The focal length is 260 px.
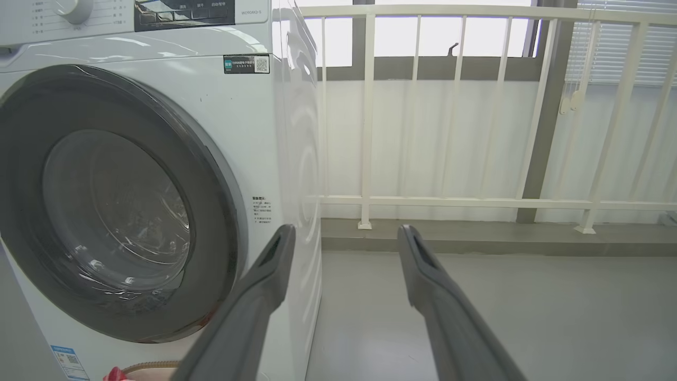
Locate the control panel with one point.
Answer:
[180, 13]

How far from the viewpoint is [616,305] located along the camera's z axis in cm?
80.8

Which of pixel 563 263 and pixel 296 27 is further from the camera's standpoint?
pixel 563 263

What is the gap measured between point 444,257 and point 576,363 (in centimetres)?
59.6

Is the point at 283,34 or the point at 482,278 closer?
the point at 283,34

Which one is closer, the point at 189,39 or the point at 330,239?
the point at 189,39

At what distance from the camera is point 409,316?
82.4 centimetres

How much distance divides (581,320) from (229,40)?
1.181 meters

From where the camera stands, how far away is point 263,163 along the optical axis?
40.1 centimetres

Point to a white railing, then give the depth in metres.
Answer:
[449, 201], 1.269 metres

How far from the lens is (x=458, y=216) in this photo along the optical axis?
139.4 cm

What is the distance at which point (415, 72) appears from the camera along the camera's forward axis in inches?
45.58

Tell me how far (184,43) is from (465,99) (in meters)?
1.171

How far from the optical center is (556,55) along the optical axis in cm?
106.9

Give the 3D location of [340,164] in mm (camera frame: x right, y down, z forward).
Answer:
(22, -119, 1280)

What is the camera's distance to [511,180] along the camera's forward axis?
49.73 inches

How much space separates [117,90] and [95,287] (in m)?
0.385

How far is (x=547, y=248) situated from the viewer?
1.173 metres

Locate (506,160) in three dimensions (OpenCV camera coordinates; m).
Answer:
(0.827, -0.137, 1.239)
